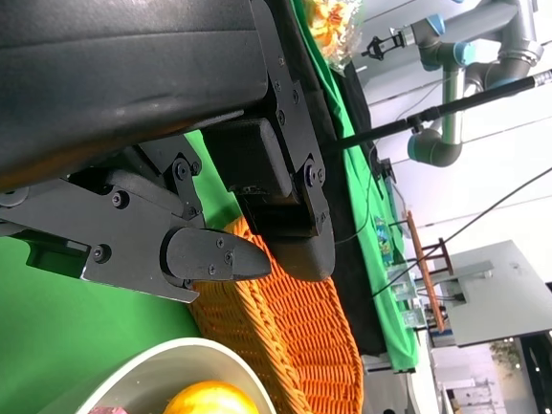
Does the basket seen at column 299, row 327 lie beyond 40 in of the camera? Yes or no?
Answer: No
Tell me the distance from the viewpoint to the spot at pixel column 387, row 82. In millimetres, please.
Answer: Approx. 1846 mm
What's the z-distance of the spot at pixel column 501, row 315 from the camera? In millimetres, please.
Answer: Approx. 1314 mm
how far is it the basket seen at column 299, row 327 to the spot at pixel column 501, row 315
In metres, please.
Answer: Approx. 1.153 m
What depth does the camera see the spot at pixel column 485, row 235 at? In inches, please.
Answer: Approx. 80.8 in
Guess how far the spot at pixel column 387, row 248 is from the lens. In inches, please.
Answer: Approx. 42.0 in
